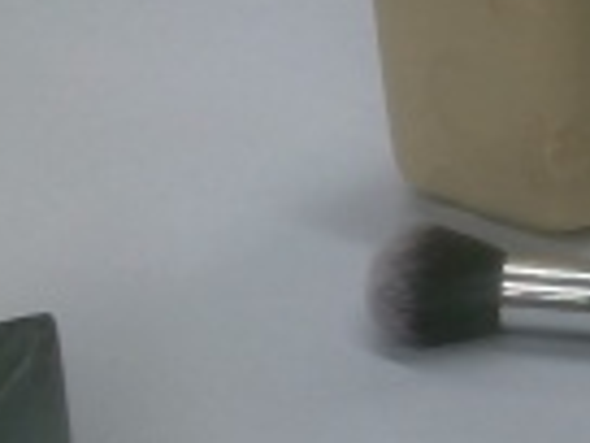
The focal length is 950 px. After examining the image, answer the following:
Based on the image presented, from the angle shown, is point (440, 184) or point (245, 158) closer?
point (440, 184)

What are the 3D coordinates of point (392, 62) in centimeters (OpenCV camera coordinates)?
(3.1, -4.8, 28.9)

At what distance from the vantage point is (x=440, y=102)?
28.0 cm

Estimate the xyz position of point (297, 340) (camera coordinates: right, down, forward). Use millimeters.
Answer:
(1, 33, 264)

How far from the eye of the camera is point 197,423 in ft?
0.797

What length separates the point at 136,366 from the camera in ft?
0.875

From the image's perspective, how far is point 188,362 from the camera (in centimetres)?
26.4

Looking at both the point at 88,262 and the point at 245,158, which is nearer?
the point at 88,262

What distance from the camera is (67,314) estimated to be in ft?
0.961

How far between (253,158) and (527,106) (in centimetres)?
13.0

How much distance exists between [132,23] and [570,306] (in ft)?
1.099

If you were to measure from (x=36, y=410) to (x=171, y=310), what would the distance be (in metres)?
0.203

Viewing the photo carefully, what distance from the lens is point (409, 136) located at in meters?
0.299

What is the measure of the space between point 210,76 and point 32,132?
3.11 inches

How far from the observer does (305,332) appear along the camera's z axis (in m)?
0.266

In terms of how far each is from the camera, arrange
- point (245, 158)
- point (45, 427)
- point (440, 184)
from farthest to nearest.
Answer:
point (245, 158), point (440, 184), point (45, 427)

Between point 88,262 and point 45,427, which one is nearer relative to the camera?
point 45,427

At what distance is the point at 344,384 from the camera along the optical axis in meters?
0.244

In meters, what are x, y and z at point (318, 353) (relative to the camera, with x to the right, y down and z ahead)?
(0.007, 0.036, 0.257)

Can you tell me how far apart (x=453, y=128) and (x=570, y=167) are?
0.125ft

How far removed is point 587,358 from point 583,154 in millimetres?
61

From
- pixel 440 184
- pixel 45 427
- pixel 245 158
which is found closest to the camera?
pixel 45 427

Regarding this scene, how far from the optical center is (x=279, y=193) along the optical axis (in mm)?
335
